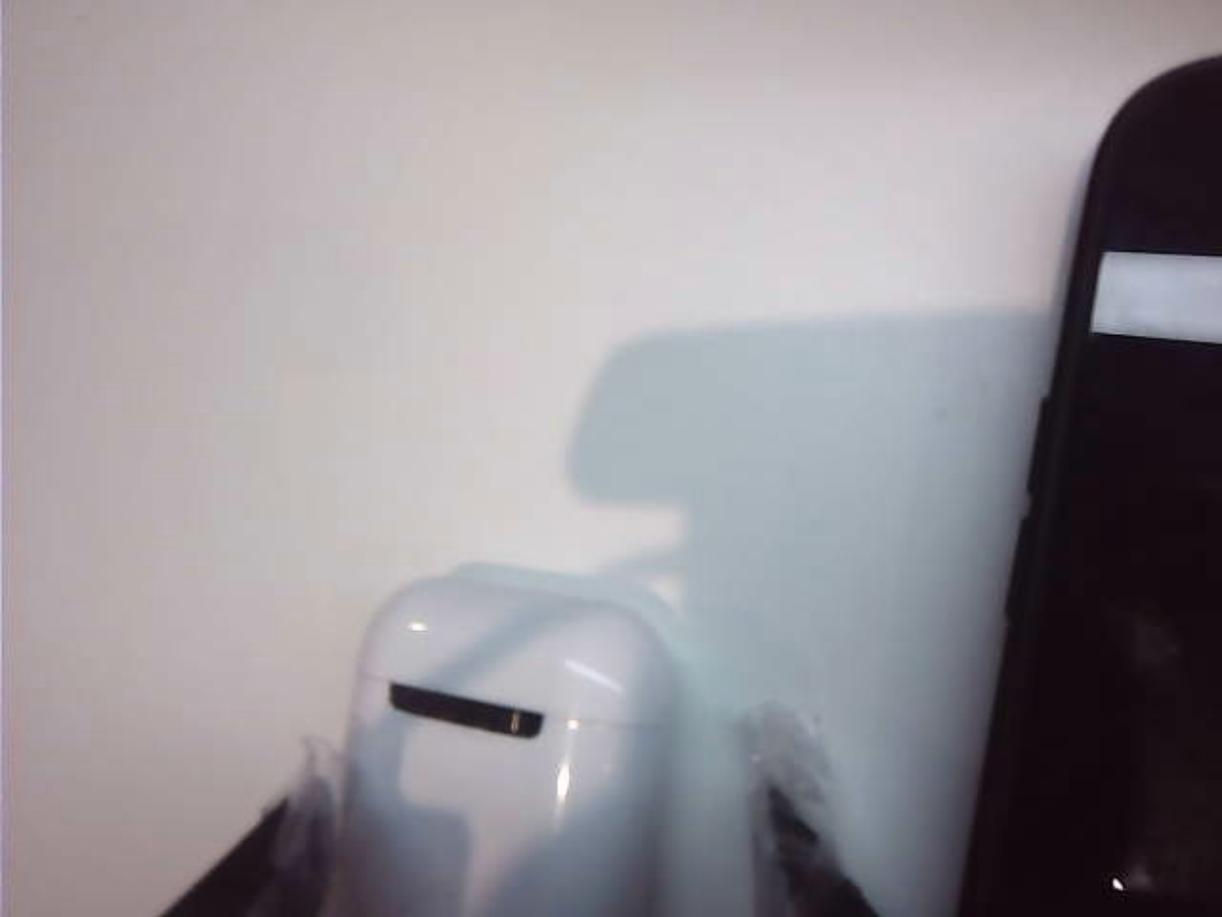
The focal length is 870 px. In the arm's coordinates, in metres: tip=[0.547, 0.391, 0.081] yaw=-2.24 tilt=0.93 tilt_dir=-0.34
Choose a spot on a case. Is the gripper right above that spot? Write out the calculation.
Case: at (506, 746)
Going straight down, the gripper lands at: (558, 792)
Gap right in the image ≈ -0.007 m
Gap up in the image ≈ 0.005 m
Image right, in the arm's axes = (cos(yaw), sin(yaw)) = (cos(-2.24), sin(-2.24)) = (-0.620, -0.784)
Image up, in the arm's axes = (-sin(yaw), cos(yaw)) = (0.784, -0.620)
Move = gap right · image right + gap up · image up = -0.007 · (-0.620, -0.784) + 0.005 · (0.784, -0.620) = (0.008, 0.002) m
Target = tip + move = (0.547, 0.391) + (0.008, 0.002) = (0.555, 0.393) m
Length of the move = √(0.008² + 0.002²) = 0.008 m
Lined up (within 0.02 m)? 0.008 < 0.02, so yes
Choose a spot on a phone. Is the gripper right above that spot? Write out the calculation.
Phone: at (1127, 575)
Going straight down, the gripper lands at: (558, 792)
Gap right in the image ≈ 0.061 m
Gap up in the image ≈ 0.024 m
Image right, in the arm's axes = (cos(yaw), sin(yaw)) = (cos(-2.24), sin(-2.24)) = (-0.620, -0.784)
Image up, in the arm's axes = (-sin(yaw), cos(yaw)) = (0.784, -0.620)
Move = gap right · image right + gap up · image up = 0.061 · (-0.620, -0.784) + 0.024 · (0.784, -0.620) = (-0.019, -0.063) m
Target = tip + move = (0.547, 0.391) + (-0.019, -0.063) = (0.528, 0.328) m
Length of the move = √((-0.019)² + (-0.063)²) = 0.066 m
Lined up (within 0.02 m)? 0.066 ≥ 0.02, so no
